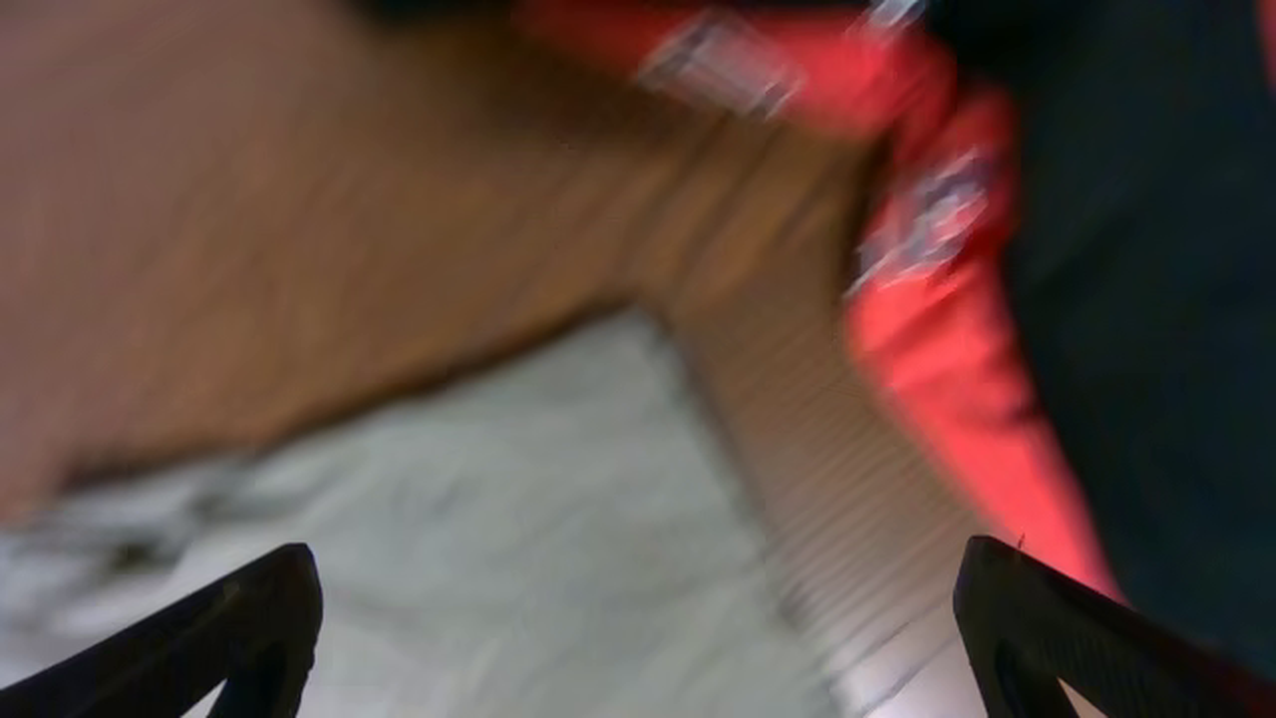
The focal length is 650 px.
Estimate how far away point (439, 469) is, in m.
0.252
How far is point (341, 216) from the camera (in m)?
0.251
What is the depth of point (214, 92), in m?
0.253
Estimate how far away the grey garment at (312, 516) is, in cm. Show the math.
Real size ≈ 28.6 cm
Edges: (48, 516), (748, 516)
Size in pixels = 748 - 48 = 700 px
Distance from the camera = focal length * real size / size in pixels = 650 * 28.6 / 700 = 26.6 cm
